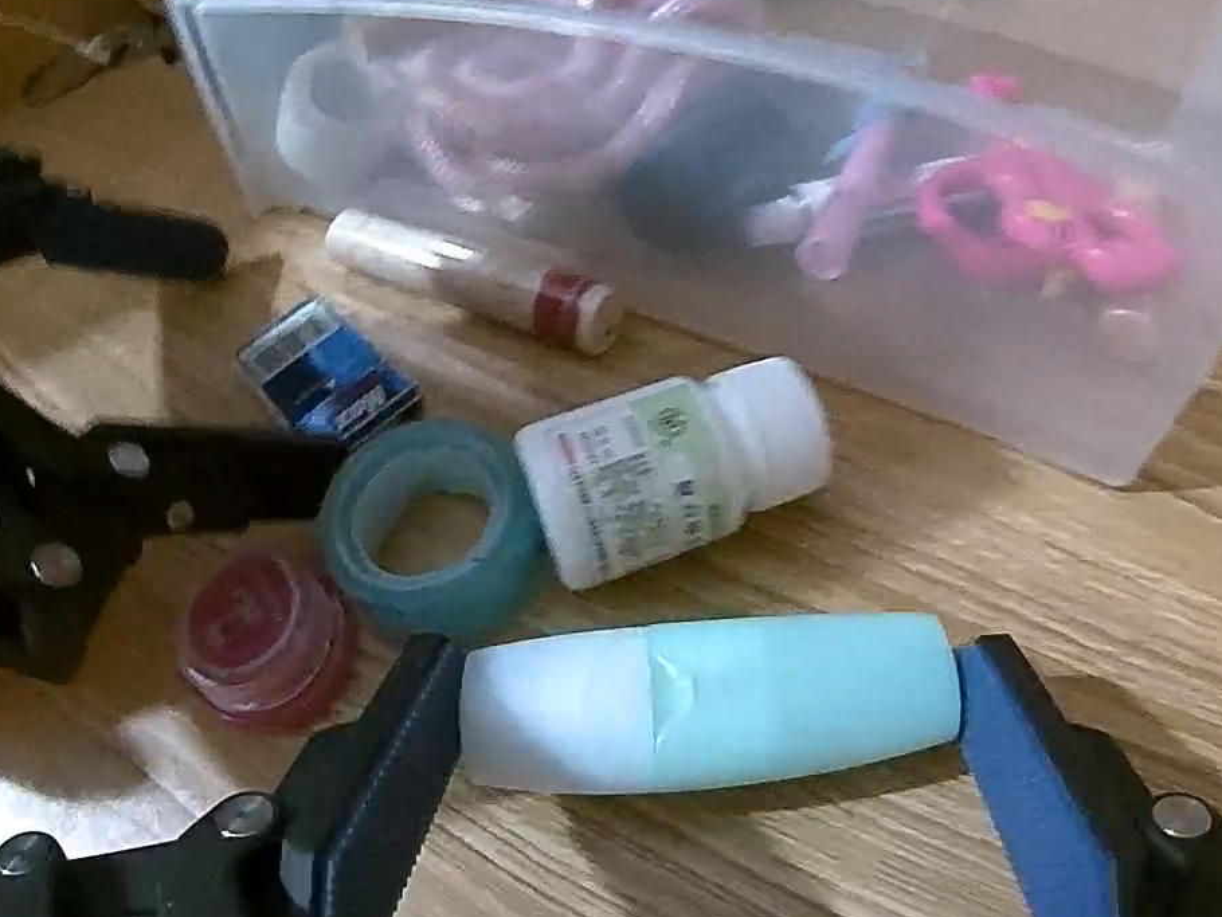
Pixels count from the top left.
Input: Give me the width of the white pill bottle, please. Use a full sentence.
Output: The physical width of the white pill bottle comes out to 2.7 centimetres.
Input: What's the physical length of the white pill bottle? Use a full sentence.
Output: The estimate for the length of the white pill bottle is 5.0 centimetres.
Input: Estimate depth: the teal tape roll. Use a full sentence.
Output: Measured from the camera, the teal tape roll is 14.7 centimetres away.
